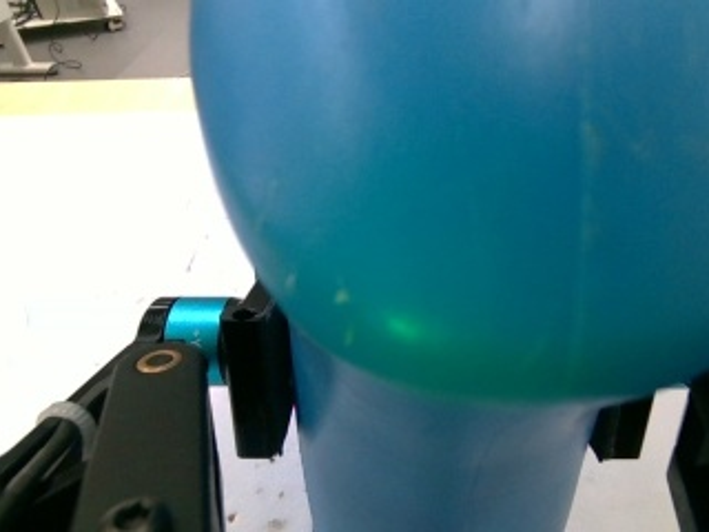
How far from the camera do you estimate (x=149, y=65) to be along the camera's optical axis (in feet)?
7.38

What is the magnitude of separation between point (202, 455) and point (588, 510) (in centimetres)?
15.0

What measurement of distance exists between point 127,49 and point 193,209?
8.451 ft

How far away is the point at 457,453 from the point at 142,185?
29.1 cm

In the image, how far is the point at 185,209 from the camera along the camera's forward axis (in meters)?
0.29

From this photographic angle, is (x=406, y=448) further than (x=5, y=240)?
No

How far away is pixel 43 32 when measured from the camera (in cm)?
254.9

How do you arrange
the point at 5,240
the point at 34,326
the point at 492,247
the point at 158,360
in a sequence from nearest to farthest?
the point at 492,247 < the point at 158,360 < the point at 34,326 < the point at 5,240

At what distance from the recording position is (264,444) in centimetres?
9.2

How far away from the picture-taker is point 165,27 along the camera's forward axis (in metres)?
2.69

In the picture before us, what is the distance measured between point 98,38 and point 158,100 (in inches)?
102.84

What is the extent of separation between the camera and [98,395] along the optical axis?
0.247ft

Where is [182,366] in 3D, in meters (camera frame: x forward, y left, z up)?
(0.072, 0.025, -0.015)

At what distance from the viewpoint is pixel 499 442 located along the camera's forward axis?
6.8 cm

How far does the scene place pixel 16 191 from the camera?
11.94 inches

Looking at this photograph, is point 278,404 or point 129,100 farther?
point 129,100

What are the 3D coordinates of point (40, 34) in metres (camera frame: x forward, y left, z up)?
(2.536, 1.599, 1.185)

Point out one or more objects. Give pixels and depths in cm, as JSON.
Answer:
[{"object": "bulging shoulder", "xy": [510, 189], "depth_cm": 5.1}]
